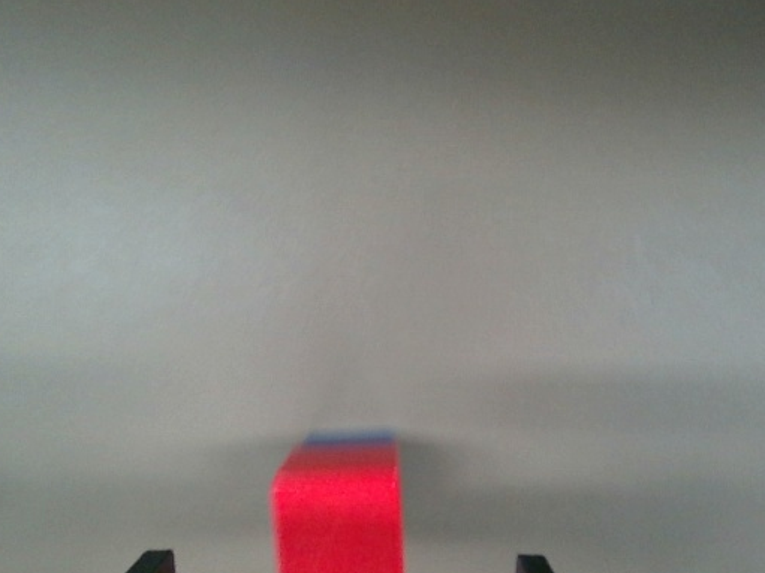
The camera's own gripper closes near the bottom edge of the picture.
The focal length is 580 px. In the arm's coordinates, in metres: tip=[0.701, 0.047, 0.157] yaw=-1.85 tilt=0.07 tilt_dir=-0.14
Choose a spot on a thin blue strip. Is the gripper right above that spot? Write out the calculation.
Thin blue strip: at (349, 437)
Spot straight below the gripper: (362, 503)
Error right in the picture ~ -0.012 m
Error up in the picture ~ 0.009 m
Picture right, in the arm's axes = (cos(yaw), sin(yaw)) = (cos(-1.85), sin(-1.85)) = (-0.276, -0.961)
Picture up, in the arm's axes = (-sin(yaw), cos(yaw)) = (0.961, -0.276)
Move = error right * picture right + error up * picture up = -0.012 * (-0.276, -0.961) + 0.009 * (0.961, -0.276) = (0.012, 0.009) m
Target = tip + move = (0.701, 0.047) + (0.012, 0.009) = (0.713, 0.056) m
Length of the move = sqrt(0.012**2 + 0.009**2) = 0.015 m
Lined up (within 0.02 m)? 0.015 < 0.02, so yes
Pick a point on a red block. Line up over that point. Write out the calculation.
Red block: at (340, 530)
Spot straight below the gripper: (362, 503)
Error right in the picture ~ -0.009 m
Error up in the picture ~ -0.011 m
Picture right, in the arm's axes = (cos(yaw), sin(yaw)) = (cos(-1.85), sin(-1.85)) = (-0.276, -0.961)
Picture up, in the arm's axes = (-sin(yaw), cos(yaw)) = (0.961, -0.276)
Move = error right * picture right + error up * picture up = -0.009 * (-0.276, -0.961) + (-0.011) * (0.961, -0.276) = (-0.008, 0.012) m
Target = tip + move = (0.701, 0.047) + (-0.008, 0.012) = (0.693, 0.059) m
Length of the move = sqrt((-0.008)**2 + 0.012**2) = 0.014 m
Lined up already (within 0.02 m)? 0.014 < 0.02, so yes
